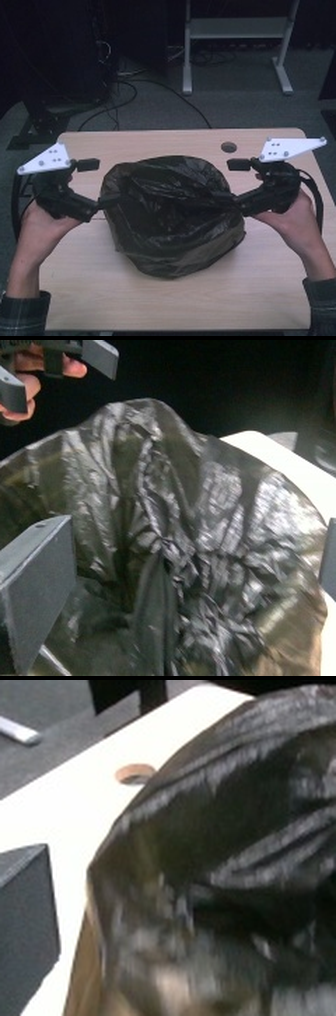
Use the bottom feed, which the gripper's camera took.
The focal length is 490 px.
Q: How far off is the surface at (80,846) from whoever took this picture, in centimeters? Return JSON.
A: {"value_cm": 49.3}
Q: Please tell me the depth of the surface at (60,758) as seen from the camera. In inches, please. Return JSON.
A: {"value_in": 74.2}
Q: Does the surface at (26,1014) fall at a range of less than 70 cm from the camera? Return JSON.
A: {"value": true}
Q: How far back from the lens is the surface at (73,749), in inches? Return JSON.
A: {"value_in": 75.7}
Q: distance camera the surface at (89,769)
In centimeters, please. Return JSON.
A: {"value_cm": 59.1}
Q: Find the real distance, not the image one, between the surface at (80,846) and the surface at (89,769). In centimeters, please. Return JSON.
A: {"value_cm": 13.4}
